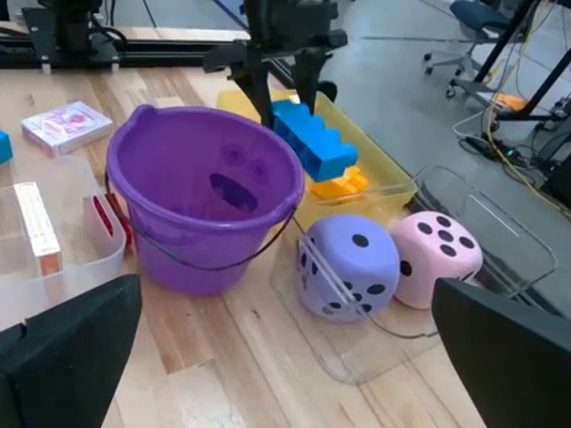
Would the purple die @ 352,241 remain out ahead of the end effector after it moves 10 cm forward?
Yes.
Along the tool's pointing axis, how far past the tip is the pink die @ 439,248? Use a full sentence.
Looking down the gripper's axis, the fingertips are behind the pink die @ 439,248 by 27.6 cm.
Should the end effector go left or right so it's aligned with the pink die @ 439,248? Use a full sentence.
Relative to the end effector, the pink die @ 439,248 falls on the right.
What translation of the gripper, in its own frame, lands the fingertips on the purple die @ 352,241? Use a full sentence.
In the gripper's own frame, the offset from the fingertips to the purple die @ 352,241 is 8.4 cm right, 9.4 cm down and 25.6 cm forward.
